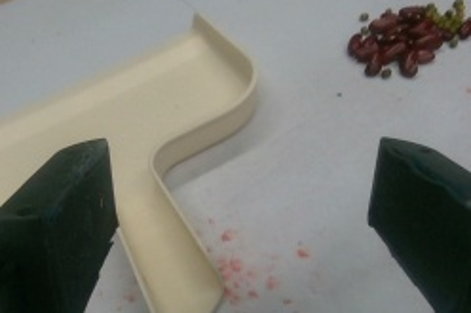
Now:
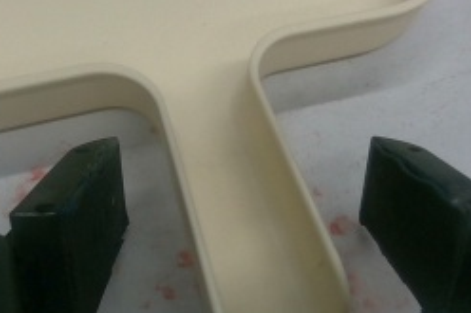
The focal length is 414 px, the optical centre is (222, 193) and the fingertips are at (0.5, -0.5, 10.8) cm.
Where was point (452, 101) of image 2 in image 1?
[289, 146]
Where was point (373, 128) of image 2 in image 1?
[242, 176]
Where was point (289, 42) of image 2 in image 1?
[174, 143]
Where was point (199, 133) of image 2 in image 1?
[136, 209]
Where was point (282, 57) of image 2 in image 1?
[173, 154]
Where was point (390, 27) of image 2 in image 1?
[239, 115]
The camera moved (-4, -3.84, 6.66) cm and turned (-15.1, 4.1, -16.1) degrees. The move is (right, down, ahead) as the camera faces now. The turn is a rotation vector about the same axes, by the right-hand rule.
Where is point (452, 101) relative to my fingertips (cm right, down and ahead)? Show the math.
Same point in image 1: (289, 146)
Lens distortion: small
With the camera's turn undone = (289, 146) rotated by (15.1, -4.1, 16.1) degrees = (289, 50)
Disparity in x = 289 - 452 = -163 px
Pixels from centre = 289 - 222 = 67 px
Depth = (focal length * move right - pixels from centre * move ahead) / disparity = (414 * (-4) - 67 * 6.66) / (-163) = (-1656 - 446.22) / (-163) = -2102.22 / (-163) = 12.9 cm
Right of the camera = (x - centre x) * depth / focal length = (452 - 222) * 12.9 / 414 = 7.2 cm
Down from the camera = (y - centre y) * depth / focal length = (101 - 193) * 12.9 / 414 = -2.9 cm
From the fingertips = (right, down, depth) - fingertips = (7.2, -2.9, 12.9) - (0.5, -0.5, 10.8) = (6.7, -2.4, 2.1) cm
Would closing now pinch that exact spot? no
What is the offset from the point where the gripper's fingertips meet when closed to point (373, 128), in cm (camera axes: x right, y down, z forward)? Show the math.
Same point in image 1: (242, 176)
Lens distortion: small
With the camera's turn undone = (242, 176) rotated by (15.1, -4.1, 16.1) degrees = (233, 67)
Disparity in x = 233 - 373 = -140 px
Pixels from centre = 233 - 222 = 11 px
Depth = (focal length * move right - pixels from centre * move ahead) / disparity = (414 * (-4) - 11 * 6.66) / (-140) = (-1656 - 73.26) / (-140) = -1729.26 / (-140) = 12.4 cm
Right of the camera = (x - centre x) * depth / focal length = (373 - 222) * 12.4 / 414 = 4.5 cm
Down from the camera = (y - centre y) * depth / focal length = (128 - 193) * 12.4 / 414 = -1.9 cm
From the fingertips = (right, down, depth) - fingertips = (4.5, -1.9, 12.4) - (0.5, -0.5, 10.8) = (4.0, -1.4, 1.6) cm
Would closing now pinch that exact spot? no
